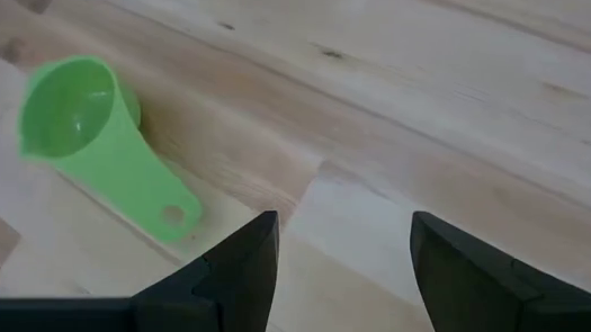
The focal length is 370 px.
the green cup @ (99, 140) offset left or right (metres; use signs: + is left) = 0.124
